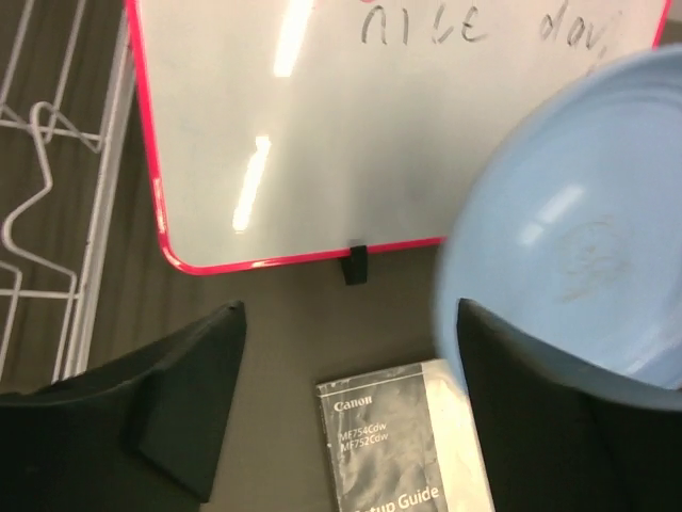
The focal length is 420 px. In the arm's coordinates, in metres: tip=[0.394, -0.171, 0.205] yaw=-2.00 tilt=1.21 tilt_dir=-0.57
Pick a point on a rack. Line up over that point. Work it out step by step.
Rack: pixel (71, 290)
Where the gripper would land: (270, 351)
Error right in the image ≈ -0.133 m
Error up in the image ≈ 0.035 m
Image right, in the arm's axes = (cos(yaw), sin(yaw)) = (cos(-2.00), sin(-2.00)) = (-0.416, -0.909)
Image up, in the arm's axes = (-sin(yaw), cos(yaw)) = (0.909, -0.416)
Move = error right * image right + error up * image up = -0.133 * (-0.416, -0.909) + 0.035 * (0.909, -0.416) = (0.087, 0.106) m
Target = tip + move = (0.394, -0.171) + (0.087, 0.106) = (0.481, -0.065) m
Distance to move = sqrt(0.087^2 + 0.106^2) = 0.137 m
Lined up before the move (within 0.02 m)? 0.137 >= 0.02, so no
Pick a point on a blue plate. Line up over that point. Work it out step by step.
Blue plate: pixel (565, 242)
Where the gripper would land: (270, 351)
Error right in the image ≈ 0.118 m
Error up in the image ≈ 0.043 m
Image right, in the arm's axes = (cos(yaw), sin(yaw)) = (cos(-2.00), sin(-2.00)) = (-0.416, -0.909)
Image up, in the arm's axes = (-sin(yaw), cos(yaw)) = (0.909, -0.416)
Move = error right * image right + error up * image up = 0.118 * (-0.416, -0.909) + 0.043 * (0.909, -0.416) = (-0.010, -0.125) m
Target = tip + move = (0.394, -0.171) + (-0.010, -0.125) = (0.384, -0.296) m
Distance to move = sqrt((-0.010)^2 + (-0.125)^2) = 0.125 m
Lined up before the move (within 0.02 m)? 0.125 >= 0.02, so no
